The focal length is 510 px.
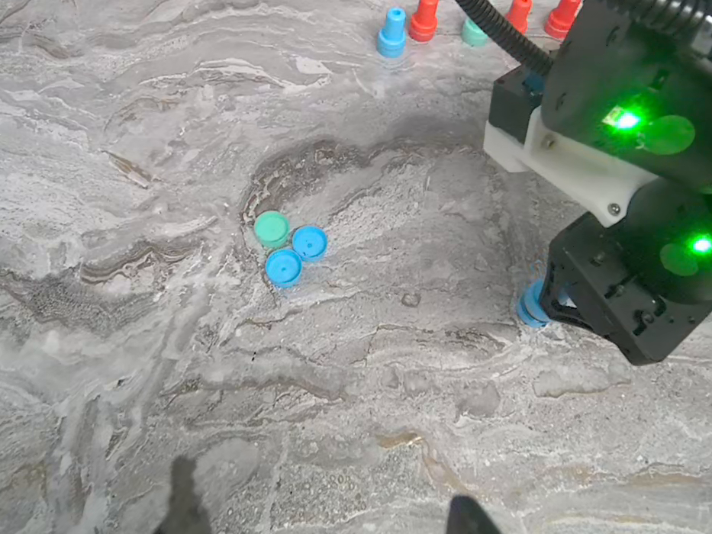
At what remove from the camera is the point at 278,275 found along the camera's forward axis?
0.37 m

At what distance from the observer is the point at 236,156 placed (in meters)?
0.42

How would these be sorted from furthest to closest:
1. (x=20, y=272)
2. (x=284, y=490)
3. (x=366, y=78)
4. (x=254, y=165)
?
(x=366, y=78)
(x=254, y=165)
(x=20, y=272)
(x=284, y=490)

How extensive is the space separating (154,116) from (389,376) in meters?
0.28

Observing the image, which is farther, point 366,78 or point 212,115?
point 366,78

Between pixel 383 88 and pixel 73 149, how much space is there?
0.27 meters

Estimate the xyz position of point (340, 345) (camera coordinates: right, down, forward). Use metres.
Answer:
(-0.012, 0.049, 0.353)

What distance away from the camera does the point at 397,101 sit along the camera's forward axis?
46.1 cm

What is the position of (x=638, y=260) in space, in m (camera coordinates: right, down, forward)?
(0.128, -0.004, 0.242)

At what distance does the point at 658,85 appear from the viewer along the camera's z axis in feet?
0.51

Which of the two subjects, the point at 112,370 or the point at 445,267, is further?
the point at 445,267

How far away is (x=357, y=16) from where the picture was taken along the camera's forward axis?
50.8 cm

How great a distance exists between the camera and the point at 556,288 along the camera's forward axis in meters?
0.27

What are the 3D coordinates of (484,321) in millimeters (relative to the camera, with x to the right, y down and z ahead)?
(89, 35, 373)

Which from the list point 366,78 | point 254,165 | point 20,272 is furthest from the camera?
point 366,78

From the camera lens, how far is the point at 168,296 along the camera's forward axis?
35.6 cm

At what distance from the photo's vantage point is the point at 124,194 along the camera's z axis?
0.39m

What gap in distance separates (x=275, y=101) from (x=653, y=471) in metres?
0.38

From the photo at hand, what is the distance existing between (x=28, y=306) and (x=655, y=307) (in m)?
0.37

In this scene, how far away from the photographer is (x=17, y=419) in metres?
0.31

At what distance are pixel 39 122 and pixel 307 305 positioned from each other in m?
0.28

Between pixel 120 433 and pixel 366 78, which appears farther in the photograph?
pixel 366 78

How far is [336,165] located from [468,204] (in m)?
0.11
